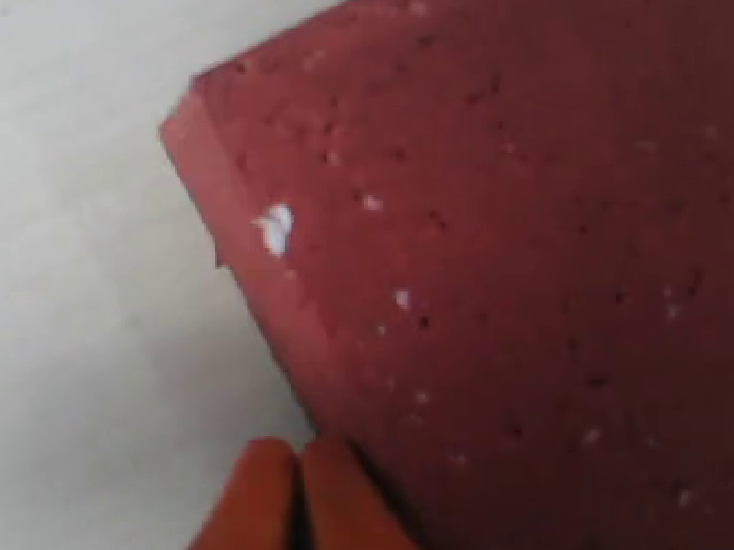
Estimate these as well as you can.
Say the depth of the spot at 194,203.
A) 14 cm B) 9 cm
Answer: A
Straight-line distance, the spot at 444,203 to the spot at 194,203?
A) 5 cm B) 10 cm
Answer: A
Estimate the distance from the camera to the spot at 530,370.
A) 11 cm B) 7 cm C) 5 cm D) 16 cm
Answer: A
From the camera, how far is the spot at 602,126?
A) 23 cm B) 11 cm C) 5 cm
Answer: B
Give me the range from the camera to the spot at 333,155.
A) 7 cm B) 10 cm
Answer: B
